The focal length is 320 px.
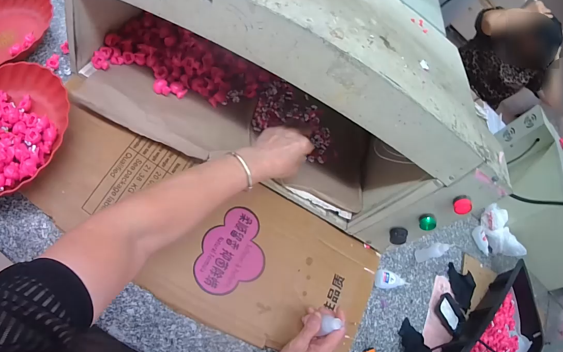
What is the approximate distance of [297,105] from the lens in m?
0.615

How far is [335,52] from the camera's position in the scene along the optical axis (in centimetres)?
29.9

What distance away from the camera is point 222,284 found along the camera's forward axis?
1.439 ft

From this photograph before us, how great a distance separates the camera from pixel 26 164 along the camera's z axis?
335 millimetres

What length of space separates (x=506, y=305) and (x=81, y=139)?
99.4cm

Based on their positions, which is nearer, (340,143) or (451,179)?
(451,179)

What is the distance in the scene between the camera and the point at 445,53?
0.432 meters

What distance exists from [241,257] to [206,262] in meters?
0.055

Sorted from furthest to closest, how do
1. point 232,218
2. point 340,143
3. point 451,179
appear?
point 340,143 → point 232,218 → point 451,179

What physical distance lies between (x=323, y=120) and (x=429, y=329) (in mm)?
493

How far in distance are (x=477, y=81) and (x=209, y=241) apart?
1.388 meters

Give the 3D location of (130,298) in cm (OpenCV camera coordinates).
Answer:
(-20.3, 17.4, 38.3)

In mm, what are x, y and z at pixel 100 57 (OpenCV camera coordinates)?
(-313, -211, 465)

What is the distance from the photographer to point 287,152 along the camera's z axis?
0.452 meters

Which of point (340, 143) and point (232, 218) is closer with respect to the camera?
point (232, 218)

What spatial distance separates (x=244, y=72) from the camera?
587 mm

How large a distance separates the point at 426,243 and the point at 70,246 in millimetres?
662

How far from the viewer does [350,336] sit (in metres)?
0.491

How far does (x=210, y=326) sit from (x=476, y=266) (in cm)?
66.6

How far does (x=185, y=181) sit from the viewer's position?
360 millimetres

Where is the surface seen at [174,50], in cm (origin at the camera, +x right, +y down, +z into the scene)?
(-19.0, -23.2, 52.8)

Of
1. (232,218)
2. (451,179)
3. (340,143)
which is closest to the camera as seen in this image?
(451,179)
